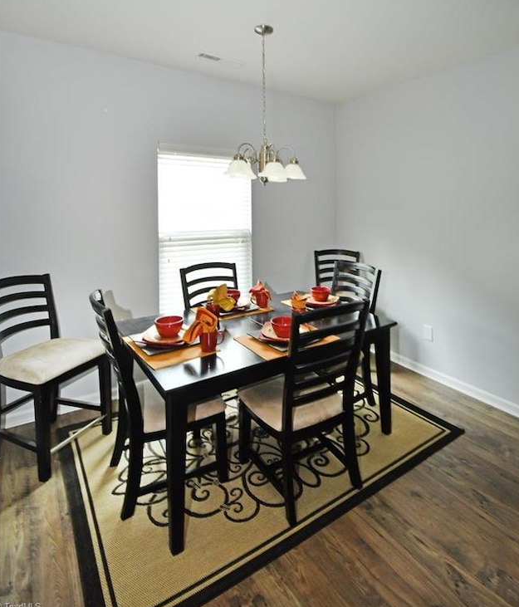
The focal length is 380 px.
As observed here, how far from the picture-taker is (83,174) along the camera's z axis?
2695 millimetres

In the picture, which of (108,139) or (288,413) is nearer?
(288,413)

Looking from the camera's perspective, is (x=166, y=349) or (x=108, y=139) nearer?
(x=166, y=349)

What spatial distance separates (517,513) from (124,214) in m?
3.04

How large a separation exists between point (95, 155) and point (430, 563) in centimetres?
308

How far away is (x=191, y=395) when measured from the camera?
1586 millimetres

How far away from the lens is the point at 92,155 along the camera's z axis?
2.71m

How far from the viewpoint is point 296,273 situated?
3920mm

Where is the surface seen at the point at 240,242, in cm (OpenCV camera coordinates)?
(-18, -56, 351)

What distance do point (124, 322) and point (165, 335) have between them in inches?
19.1

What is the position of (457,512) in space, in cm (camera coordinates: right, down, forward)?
(99, 104, 190)

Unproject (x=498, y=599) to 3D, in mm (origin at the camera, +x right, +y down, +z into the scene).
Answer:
(928, 1150, 1484)

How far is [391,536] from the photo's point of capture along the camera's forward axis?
1.77m

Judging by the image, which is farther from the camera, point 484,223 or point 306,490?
point 484,223

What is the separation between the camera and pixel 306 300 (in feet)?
8.60

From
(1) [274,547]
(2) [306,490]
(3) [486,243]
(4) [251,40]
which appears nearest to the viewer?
(1) [274,547]

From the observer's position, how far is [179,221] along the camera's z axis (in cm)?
316

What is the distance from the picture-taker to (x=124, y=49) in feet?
8.56

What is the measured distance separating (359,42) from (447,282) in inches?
75.8

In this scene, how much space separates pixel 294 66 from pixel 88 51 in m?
1.47

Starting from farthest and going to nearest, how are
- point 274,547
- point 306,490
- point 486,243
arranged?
1. point 486,243
2. point 306,490
3. point 274,547

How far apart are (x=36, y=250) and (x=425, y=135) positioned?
10.4 ft

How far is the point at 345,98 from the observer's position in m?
3.74
